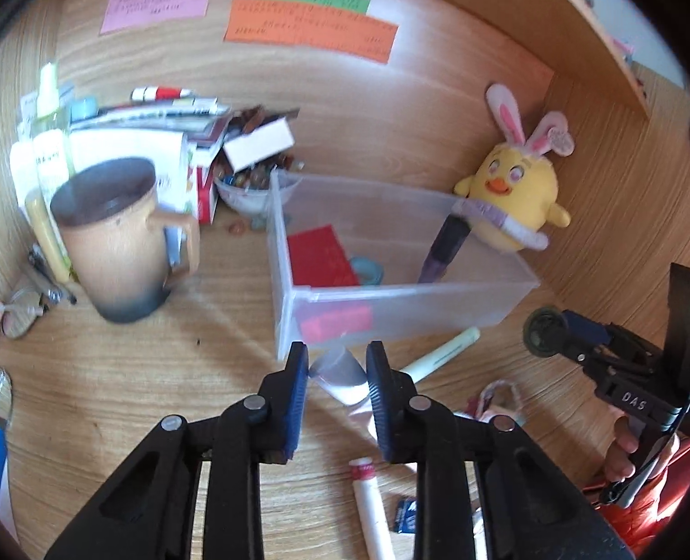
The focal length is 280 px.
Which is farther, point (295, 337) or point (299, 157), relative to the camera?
point (299, 157)

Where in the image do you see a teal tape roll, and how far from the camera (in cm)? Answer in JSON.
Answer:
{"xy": [368, 269], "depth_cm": 27.4}

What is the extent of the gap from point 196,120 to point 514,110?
446 millimetres

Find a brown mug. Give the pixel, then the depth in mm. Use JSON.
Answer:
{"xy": [117, 241], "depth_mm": 134}

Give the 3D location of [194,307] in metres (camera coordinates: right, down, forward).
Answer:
(-0.131, 0.024, 0.217)

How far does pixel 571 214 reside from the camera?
13.40 inches

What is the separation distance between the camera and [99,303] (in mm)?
154

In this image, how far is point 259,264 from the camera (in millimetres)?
273

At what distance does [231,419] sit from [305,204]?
259 mm

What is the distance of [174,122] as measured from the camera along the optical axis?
0.579ft

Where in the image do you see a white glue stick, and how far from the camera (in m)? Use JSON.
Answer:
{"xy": [372, 513], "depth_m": 0.128}

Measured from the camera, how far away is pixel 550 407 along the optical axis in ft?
0.718

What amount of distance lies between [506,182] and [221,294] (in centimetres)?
40.1

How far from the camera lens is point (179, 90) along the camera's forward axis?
22.6cm

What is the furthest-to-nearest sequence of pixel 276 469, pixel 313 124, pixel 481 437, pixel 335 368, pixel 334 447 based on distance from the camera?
pixel 313 124
pixel 334 447
pixel 276 469
pixel 335 368
pixel 481 437

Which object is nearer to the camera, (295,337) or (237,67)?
(295,337)

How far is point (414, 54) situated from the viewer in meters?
0.278

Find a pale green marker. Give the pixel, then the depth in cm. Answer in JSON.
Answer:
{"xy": [443, 354], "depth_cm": 22.5}

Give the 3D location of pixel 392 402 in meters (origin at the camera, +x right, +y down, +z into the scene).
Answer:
(0.014, 0.037, 0.077)

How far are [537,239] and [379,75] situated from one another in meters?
0.315

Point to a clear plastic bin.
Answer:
[474,300]

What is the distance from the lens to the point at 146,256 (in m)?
0.161

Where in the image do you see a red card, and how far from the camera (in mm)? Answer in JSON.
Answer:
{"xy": [320, 255], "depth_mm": 266}
